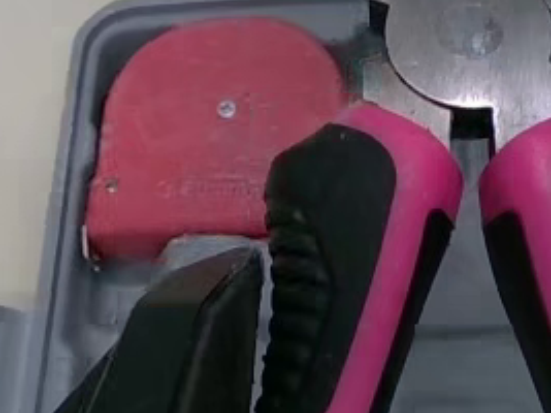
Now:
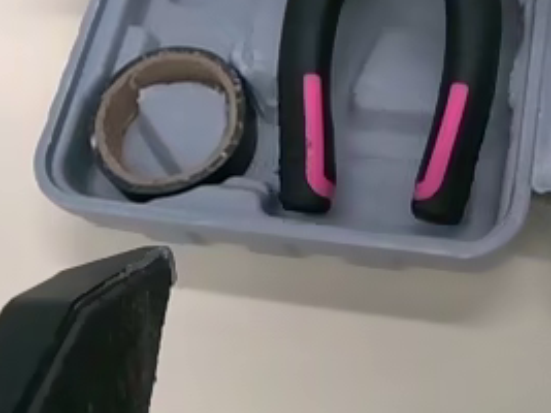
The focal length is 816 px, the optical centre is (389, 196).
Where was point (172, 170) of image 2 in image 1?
out of view
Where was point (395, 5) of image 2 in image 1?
out of view
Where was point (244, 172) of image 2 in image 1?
out of view
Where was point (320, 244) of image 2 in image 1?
out of view
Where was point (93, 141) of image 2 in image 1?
out of view
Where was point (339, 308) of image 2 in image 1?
out of view
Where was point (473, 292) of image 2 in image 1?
out of view
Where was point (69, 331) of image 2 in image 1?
on the gripper
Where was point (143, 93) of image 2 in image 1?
out of view
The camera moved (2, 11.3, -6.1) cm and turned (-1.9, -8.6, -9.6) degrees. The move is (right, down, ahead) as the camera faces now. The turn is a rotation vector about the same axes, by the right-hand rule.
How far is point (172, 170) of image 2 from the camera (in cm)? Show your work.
Match in image 1: out of view, so can't triangulate
Depth ≈ 20.2 cm
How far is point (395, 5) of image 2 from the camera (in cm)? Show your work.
Match in image 1: out of view, so can't triangulate
Depth ≈ 22.3 cm
